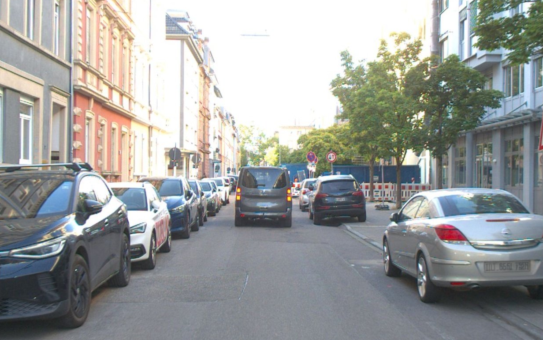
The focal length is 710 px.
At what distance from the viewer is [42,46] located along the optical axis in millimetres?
20586

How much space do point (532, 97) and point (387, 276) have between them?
18.0 metres

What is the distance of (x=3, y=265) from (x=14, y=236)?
0.28 meters

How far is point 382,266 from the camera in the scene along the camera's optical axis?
12929 millimetres

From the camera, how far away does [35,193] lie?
26.4 ft

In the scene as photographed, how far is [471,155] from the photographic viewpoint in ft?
108

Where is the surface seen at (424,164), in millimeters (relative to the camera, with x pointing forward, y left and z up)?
(50791, -10938, 357)

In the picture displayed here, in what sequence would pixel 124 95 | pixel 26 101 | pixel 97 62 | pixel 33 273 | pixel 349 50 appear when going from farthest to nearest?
pixel 349 50 → pixel 124 95 → pixel 97 62 → pixel 26 101 → pixel 33 273

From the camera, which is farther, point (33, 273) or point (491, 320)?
point (491, 320)

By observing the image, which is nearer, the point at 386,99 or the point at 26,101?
the point at 26,101

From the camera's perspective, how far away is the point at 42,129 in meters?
20.6

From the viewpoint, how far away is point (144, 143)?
39.5 meters

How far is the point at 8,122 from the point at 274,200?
8119 mm

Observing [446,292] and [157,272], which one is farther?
[157,272]

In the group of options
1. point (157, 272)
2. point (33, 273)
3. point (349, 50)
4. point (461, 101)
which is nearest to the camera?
point (33, 273)

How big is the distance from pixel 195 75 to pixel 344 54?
105 ft

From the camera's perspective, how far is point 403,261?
1222 centimetres

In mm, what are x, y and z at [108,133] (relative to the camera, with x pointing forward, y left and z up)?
(29661, 6763, 1433)

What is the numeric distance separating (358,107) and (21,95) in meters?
17.6

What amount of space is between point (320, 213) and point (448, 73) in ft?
20.7

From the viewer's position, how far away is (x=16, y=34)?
1810cm

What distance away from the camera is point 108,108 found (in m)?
29.7

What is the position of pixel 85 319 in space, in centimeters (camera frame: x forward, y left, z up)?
(744, 194, -149)
